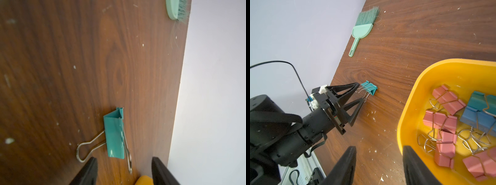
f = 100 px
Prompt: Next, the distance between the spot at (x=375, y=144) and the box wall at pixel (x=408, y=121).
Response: 11.9 cm

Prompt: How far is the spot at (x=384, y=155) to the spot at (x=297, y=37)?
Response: 48.5 cm

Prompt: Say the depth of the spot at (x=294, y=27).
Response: 38.7 cm

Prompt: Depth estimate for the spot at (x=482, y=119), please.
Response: 15.7 cm

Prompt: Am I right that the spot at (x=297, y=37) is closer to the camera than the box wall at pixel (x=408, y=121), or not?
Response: no

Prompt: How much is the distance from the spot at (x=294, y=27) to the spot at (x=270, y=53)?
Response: 12.0 cm

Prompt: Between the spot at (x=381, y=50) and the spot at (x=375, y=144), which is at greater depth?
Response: the spot at (x=381, y=50)

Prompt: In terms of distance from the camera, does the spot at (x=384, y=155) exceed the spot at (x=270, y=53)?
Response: no

